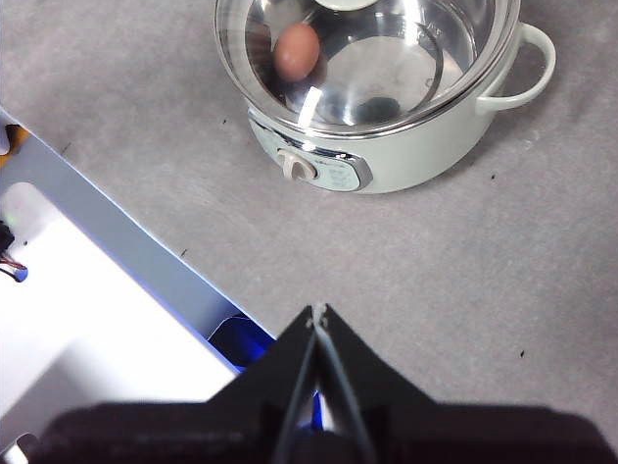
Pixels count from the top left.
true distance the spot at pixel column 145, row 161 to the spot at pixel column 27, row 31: 30.7 cm.
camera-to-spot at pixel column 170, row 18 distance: 58.1 cm.
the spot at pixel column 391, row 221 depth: 44.2 cm.
